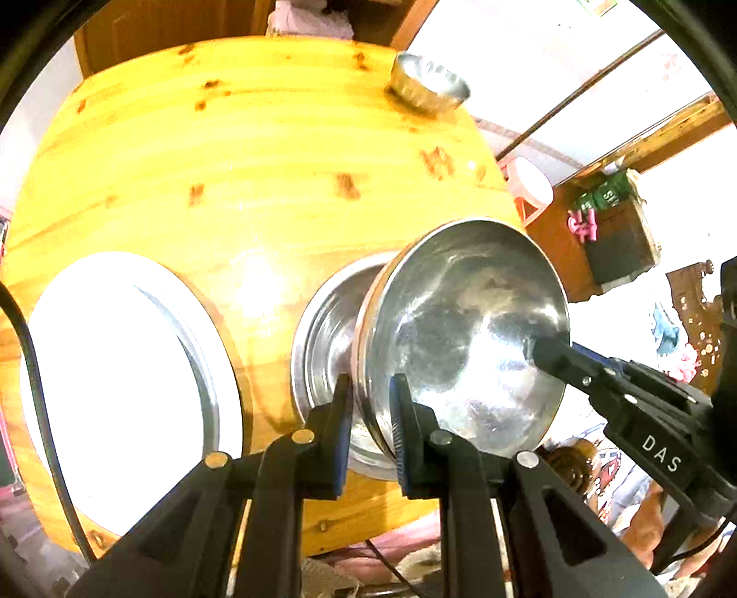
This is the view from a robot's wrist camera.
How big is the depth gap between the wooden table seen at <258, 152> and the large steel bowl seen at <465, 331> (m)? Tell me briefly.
0.073 meters behind.
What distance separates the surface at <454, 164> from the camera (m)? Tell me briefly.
0.305 meters, roughly.
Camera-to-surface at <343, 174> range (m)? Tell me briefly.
Estimated at 0.248 meters.
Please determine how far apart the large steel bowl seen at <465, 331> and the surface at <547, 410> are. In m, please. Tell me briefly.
~0.068 meters
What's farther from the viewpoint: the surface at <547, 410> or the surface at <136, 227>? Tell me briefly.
Looks like the surface at <136, 227>.
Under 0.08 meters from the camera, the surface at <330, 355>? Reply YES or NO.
NO
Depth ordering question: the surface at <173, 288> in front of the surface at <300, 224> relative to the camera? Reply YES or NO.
YES
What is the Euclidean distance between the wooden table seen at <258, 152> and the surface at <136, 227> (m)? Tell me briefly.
Around 0.132 meters, point to point.
